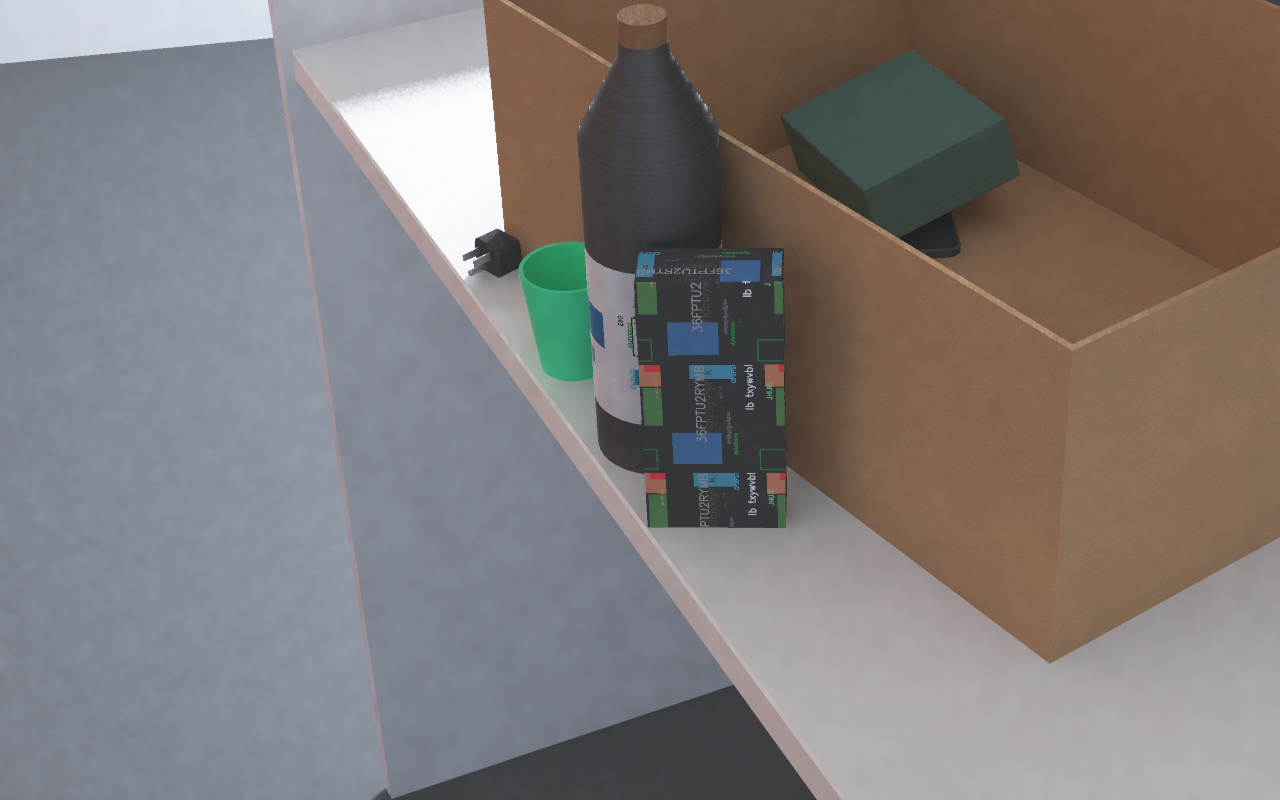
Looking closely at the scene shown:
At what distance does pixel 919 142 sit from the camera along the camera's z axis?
5.648 ft

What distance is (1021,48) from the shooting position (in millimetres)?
1792

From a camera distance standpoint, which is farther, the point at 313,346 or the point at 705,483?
the point at 313,346

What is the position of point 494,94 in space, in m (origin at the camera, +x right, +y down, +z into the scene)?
(-0.106, -0.223, 1.686)

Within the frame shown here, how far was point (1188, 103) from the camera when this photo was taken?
5.447ft

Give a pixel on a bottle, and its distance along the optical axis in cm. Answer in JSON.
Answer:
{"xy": [639, 205], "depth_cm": 140.9}

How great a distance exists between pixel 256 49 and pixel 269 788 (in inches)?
76.76

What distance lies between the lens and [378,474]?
2364 millimetres

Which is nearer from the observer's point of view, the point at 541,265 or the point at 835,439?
the point at 835,439

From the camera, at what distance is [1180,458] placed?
133.5cm

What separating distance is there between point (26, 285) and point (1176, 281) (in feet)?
7.593

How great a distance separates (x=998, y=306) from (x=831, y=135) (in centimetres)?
52.7

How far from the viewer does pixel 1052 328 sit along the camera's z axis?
164.2 cm

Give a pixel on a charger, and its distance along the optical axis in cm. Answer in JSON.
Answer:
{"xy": [495, 253], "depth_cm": 172.5}

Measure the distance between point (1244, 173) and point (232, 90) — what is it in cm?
273.6

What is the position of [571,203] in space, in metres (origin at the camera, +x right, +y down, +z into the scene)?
(-0.049, -0.140, 1.647)

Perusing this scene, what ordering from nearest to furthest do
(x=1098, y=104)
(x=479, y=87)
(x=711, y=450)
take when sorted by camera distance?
1. (x=711, y=450)
2. (x=1098, y=104)
3. (x=479, y=87)

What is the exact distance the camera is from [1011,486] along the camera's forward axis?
1320mm

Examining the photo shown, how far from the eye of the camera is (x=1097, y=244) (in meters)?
1.733
